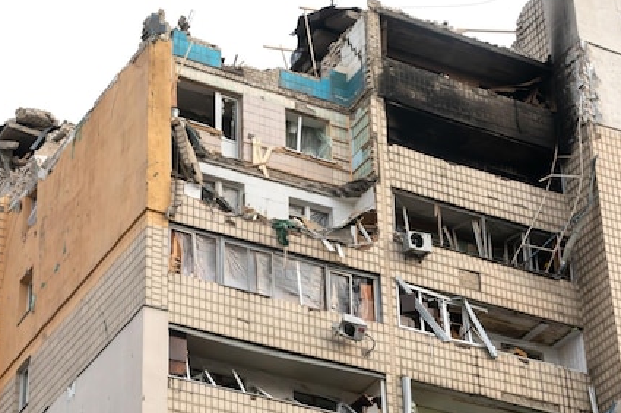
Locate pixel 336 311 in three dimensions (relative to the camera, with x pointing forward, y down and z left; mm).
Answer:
(36833, 2283, -570)

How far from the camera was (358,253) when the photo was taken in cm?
3778

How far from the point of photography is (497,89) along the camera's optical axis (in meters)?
43.9

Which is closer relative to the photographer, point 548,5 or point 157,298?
point 157,298

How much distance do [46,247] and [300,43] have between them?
9074 millimetres

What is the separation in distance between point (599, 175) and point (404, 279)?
595 centimetres

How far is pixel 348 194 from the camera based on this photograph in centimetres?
3928

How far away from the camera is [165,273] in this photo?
34726 millimetres

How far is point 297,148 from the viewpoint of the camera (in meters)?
40.0

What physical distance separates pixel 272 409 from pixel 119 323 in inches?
143

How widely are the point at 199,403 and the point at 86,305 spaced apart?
14.8 ft

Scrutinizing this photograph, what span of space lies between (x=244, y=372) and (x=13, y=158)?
44.2 feet

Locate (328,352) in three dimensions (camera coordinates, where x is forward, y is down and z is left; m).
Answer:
(35.92, 3.09, -0.37)

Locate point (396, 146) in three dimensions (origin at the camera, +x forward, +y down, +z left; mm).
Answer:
(39927, -1408, -2026)

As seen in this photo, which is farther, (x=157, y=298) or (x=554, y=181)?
(x=554, y=181)

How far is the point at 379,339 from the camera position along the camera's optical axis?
1446 inches

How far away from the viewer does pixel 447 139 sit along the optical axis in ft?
138

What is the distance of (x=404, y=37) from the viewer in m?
42.5

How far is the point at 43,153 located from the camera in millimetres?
44144

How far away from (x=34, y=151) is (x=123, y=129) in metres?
8.68
